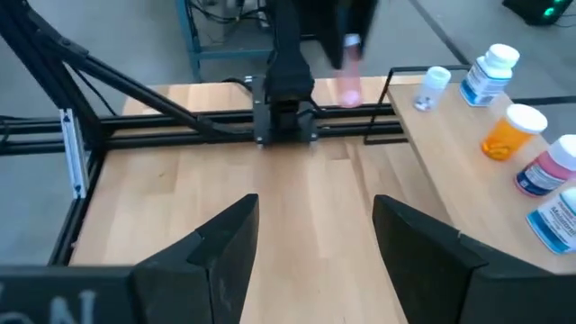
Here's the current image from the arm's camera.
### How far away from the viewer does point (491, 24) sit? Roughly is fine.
It's roughly 238 centimetres from the lens.

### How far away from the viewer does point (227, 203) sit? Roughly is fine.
It's roughly 51 centimetres from the lens.

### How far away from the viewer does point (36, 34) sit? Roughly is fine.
It's roughly 38 centimetres from the lens.

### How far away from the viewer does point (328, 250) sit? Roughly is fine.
It's roughly 46 centimetres from the lens.

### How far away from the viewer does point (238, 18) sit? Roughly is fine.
It's roughly 235 centimetres from the lens.

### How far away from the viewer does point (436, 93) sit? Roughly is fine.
It's roughly 43 centimetres from the lens.

